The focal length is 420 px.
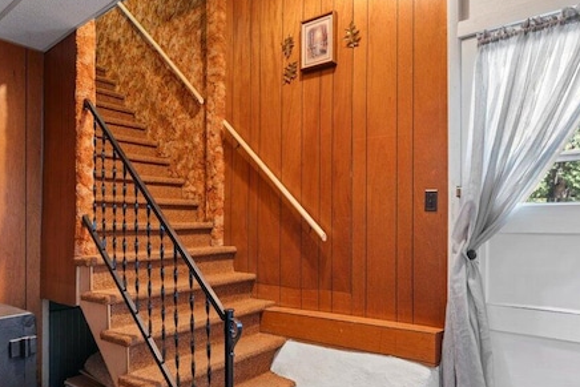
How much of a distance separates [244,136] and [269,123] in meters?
0.26

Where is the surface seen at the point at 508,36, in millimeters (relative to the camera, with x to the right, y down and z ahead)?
(1115, -797, 2045)

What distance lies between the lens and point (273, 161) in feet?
9.97

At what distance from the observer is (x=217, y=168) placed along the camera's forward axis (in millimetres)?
3339

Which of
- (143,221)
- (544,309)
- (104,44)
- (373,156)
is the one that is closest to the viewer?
(544,309)

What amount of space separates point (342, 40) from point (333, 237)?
1.26 metres

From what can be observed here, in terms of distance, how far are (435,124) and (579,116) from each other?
70cm

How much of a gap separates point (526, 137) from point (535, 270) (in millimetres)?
664

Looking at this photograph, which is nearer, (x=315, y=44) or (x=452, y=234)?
(x=452, y=234)

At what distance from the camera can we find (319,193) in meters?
2.75

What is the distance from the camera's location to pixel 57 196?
271 centimetres

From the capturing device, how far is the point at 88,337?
3.15m

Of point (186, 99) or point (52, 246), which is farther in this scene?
point (186, 99)

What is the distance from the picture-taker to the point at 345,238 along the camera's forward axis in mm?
2603

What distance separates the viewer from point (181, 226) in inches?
124

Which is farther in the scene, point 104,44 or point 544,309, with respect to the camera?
point 104,44

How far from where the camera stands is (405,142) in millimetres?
2376

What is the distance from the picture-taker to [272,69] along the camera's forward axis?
3107mm

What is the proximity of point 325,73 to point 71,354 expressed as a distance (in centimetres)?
261

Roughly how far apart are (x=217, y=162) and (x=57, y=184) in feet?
3.48

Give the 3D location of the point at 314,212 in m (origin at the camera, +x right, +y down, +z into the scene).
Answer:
(0.17, 0.13, 2.77)

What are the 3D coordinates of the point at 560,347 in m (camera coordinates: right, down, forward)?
(1.31, 0.75, 1.82)

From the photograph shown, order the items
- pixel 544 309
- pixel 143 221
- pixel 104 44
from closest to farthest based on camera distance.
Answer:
1. pixel 544 309
2. pixel 143 221
3. pixel 104 44
